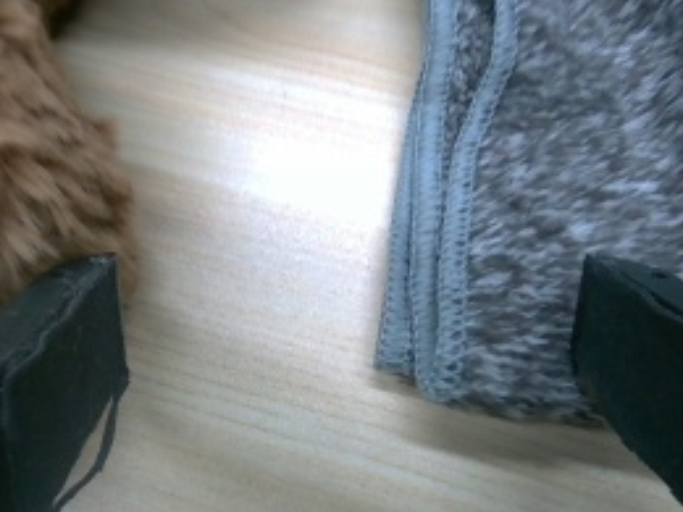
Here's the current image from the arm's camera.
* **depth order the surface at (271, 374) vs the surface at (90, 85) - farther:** The surface at (90, 85).
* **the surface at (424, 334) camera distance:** 0.107 m.
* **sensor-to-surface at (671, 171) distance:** 0.119 m.
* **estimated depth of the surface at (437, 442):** 0.108 m.
